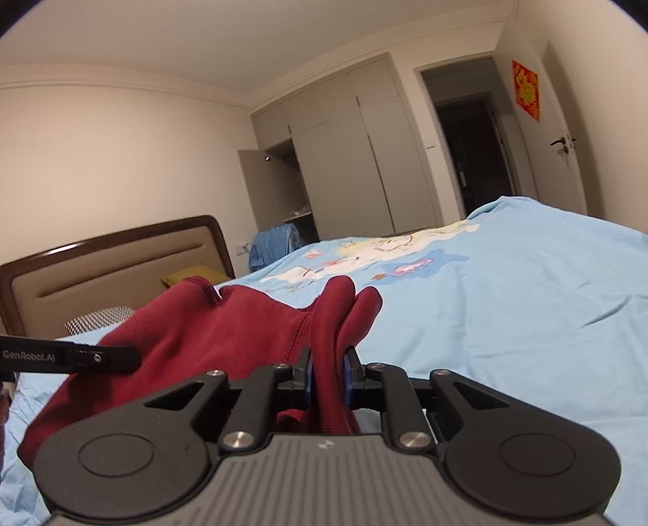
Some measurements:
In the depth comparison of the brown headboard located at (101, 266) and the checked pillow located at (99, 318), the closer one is the checked pillow.
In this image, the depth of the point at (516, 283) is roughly 0.41 m.
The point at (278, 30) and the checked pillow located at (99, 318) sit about 2.71 m from each other.
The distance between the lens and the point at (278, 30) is 2.05 m.
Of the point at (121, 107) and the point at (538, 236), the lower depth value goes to the point at (538, 236).
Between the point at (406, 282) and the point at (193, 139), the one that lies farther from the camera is the point at (193, 139).
